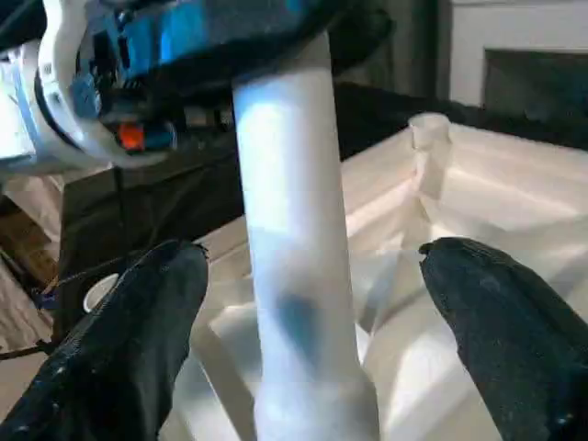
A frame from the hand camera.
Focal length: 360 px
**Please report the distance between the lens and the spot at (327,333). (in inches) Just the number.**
4.6

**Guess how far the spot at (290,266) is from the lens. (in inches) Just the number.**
4.6

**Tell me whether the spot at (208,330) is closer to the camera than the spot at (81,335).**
no

